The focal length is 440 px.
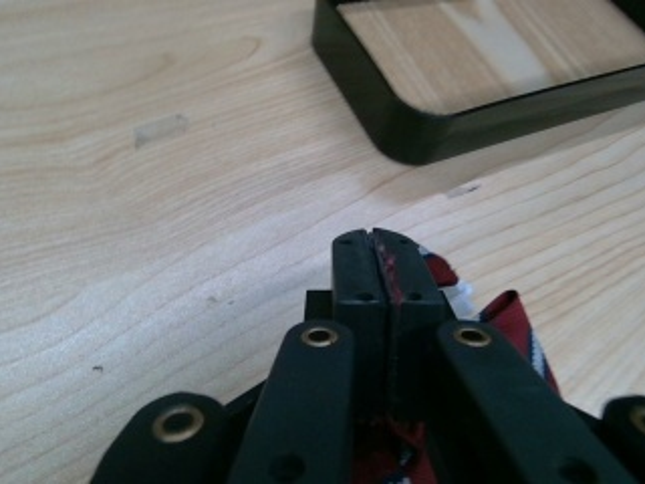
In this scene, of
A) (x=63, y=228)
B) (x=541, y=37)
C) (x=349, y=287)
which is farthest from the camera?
(x=541, y=37)

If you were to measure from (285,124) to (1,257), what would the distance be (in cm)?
11.3

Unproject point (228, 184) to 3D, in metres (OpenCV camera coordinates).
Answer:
(-0.036, -0.022, 0.167)

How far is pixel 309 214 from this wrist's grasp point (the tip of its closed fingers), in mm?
59

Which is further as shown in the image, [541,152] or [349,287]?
[541,152]

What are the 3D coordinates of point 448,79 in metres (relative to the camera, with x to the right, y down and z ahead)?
(0.059, -0.076, 0.204)

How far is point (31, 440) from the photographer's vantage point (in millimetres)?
118

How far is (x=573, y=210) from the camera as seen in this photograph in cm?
19.1

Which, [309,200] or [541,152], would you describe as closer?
[309,200]

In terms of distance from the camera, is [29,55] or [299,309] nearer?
[299,309]

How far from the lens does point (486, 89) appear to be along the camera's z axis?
0.671 ft

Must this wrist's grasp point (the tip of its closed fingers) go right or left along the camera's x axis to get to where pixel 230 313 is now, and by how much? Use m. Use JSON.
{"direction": "left", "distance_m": 0.041}

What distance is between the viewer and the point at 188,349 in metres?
0.136

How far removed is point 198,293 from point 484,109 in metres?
0.125

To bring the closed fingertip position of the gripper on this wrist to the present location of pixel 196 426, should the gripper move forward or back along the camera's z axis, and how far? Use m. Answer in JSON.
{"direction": "back", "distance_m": 0.057}

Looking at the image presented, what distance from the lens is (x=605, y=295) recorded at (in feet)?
0.565

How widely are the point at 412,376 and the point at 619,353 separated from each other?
12.2 cm

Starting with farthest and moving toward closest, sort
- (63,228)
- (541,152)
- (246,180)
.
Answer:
1. (541,152)
2. (246,180)
3. (63,228)

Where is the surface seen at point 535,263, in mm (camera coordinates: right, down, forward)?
(85, 8, 174)

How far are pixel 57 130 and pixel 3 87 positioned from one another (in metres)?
0.031

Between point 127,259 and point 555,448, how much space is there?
135 millimetres

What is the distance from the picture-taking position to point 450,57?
21.2 cm

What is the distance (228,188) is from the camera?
16.7 cm

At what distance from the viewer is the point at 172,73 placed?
0.621ft

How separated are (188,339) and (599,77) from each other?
20.0 cm

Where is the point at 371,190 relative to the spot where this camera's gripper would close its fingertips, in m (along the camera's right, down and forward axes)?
(0.009, -0.028, 0.064)

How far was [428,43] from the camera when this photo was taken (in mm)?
214
